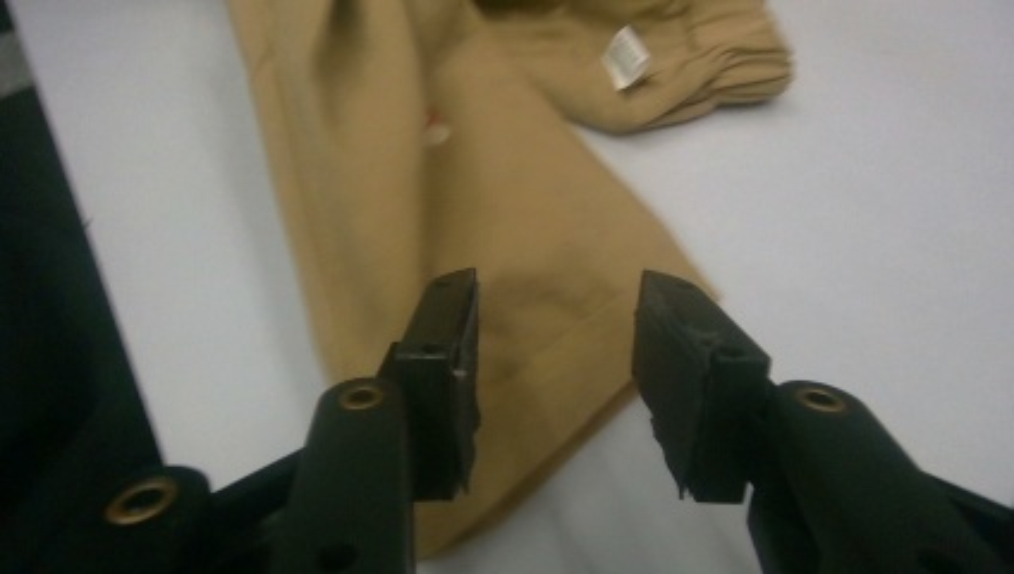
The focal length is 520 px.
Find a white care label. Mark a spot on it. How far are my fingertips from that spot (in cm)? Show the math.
Where the fingertips would meet: pixel (547, 316), depth ≈ 11.2 cm
White care label: pixel (625, 58), depth ≈ 21.5 cm
Forward = object depth - fingertip depth = 21.5 - 11.2 = 10.3 cm
Right of the fingertips ≈ 4.1 cm
Down from the fingertips ≈ -10.1 cm
Straight-line distance = sqrt(forward^2 + right^2 + down^2) = sqrt(10.3^2 + 4.1^2 + (-10.1)^2) = 15.0 cm
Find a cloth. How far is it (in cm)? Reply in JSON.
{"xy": [410, 156], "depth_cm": 14.8}
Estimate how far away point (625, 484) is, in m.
0.144
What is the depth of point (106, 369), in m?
0.170
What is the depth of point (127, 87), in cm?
23.3
